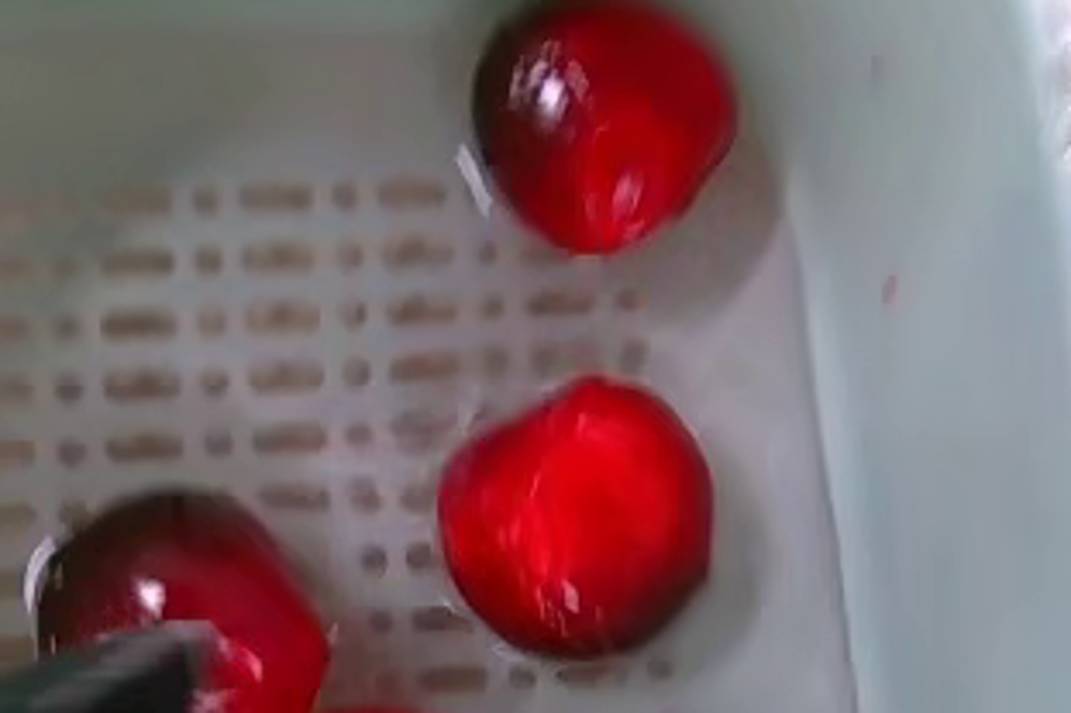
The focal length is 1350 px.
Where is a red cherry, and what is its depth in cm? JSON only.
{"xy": [604, 118], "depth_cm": 16.1}
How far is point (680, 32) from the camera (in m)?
0.166
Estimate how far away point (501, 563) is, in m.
0.163
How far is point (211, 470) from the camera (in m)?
0.174
